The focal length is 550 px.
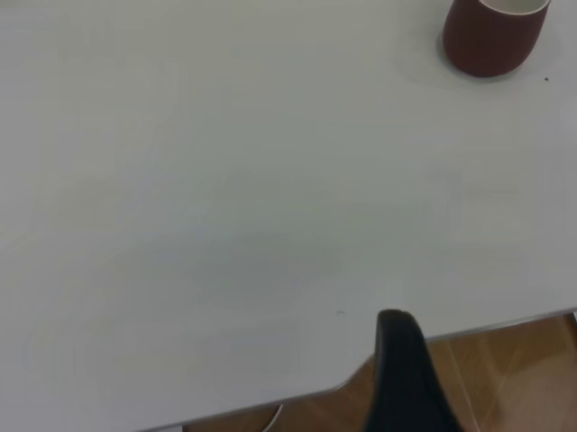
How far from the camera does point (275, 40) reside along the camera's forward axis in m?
0.621

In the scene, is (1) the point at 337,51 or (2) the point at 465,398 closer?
(1) the point at 337,51

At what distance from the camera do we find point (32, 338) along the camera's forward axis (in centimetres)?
47.6

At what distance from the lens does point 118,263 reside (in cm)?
50.6

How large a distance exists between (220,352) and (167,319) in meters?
0.056

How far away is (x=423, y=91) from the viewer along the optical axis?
59.1 centimetres

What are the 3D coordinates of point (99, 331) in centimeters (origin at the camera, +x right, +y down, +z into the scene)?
(-16.8, 9.4, 47.9)

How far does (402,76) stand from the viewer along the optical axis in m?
0.599

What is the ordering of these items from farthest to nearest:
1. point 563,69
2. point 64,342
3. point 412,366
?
point 563,69
point 64,342
point 412,366

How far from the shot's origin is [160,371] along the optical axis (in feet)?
1.525

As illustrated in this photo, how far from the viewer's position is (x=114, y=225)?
52.3 cm

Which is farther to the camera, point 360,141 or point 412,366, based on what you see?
point 360,141

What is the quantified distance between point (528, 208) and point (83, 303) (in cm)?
42.0

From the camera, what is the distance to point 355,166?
1.808 ft

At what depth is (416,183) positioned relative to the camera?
54.3 cm

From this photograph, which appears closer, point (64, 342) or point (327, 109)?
point (64, 342)

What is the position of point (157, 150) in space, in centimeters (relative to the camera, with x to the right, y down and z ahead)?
(-13.8, -7.3, 55.8)

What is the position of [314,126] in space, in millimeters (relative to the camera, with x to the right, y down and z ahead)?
(20, -100, 571)

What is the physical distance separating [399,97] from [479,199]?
139 millimetres

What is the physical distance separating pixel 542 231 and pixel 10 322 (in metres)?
0.485

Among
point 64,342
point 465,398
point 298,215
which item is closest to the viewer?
point 64,342

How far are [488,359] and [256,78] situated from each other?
102.0 centimetres

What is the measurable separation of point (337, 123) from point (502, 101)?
0.176m
